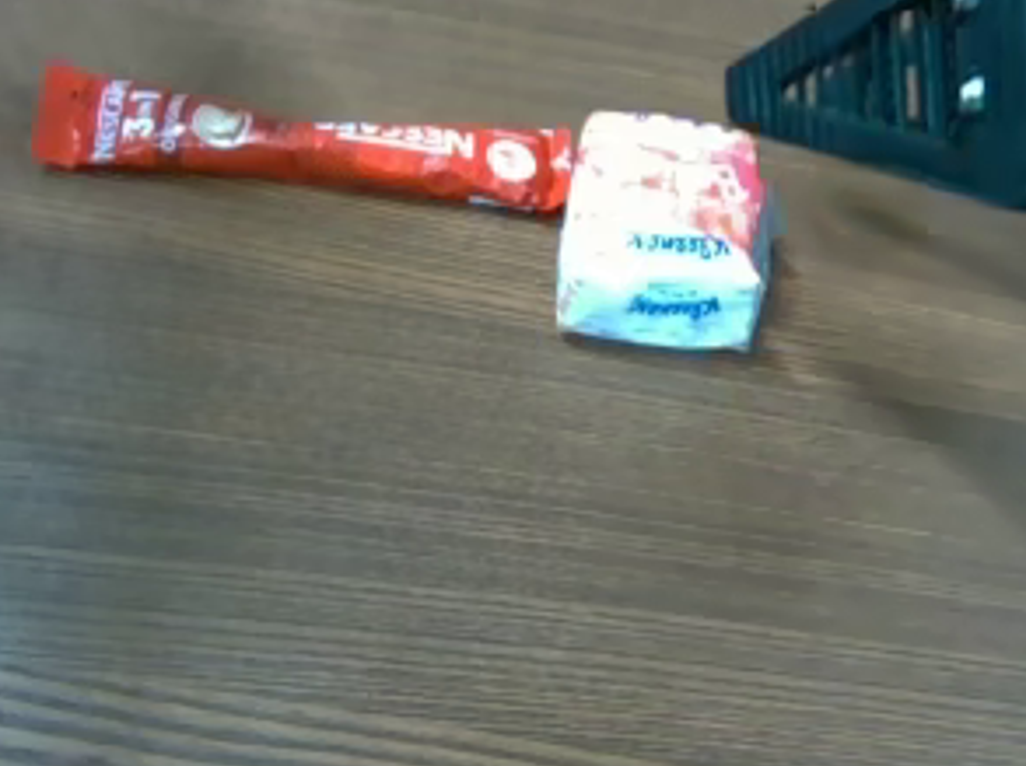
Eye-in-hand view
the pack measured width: 5.9 centimeters
